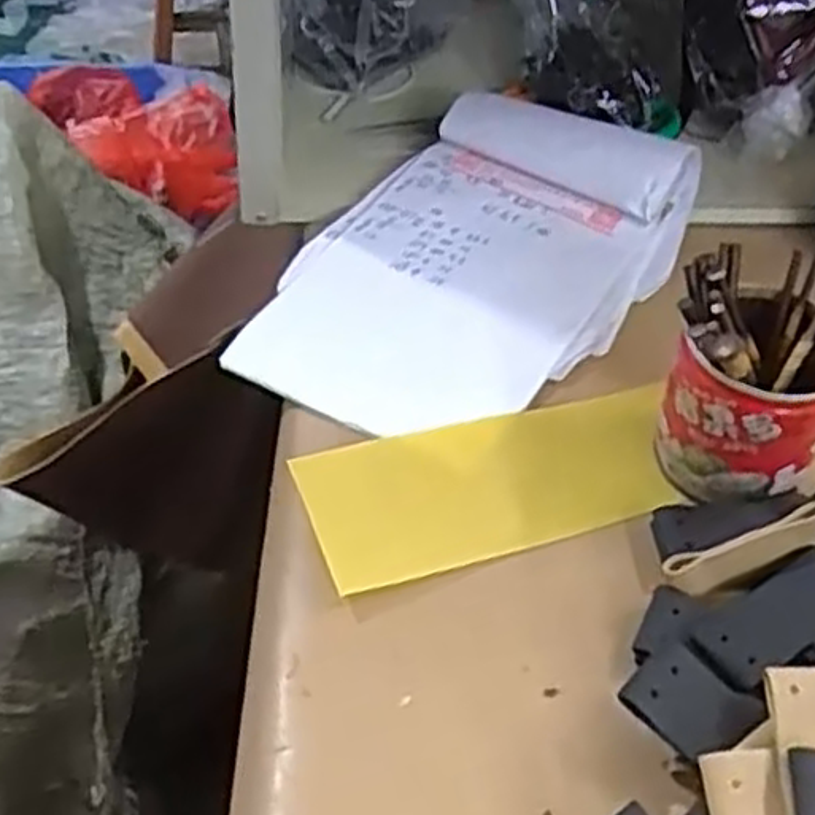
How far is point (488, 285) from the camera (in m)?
0.50
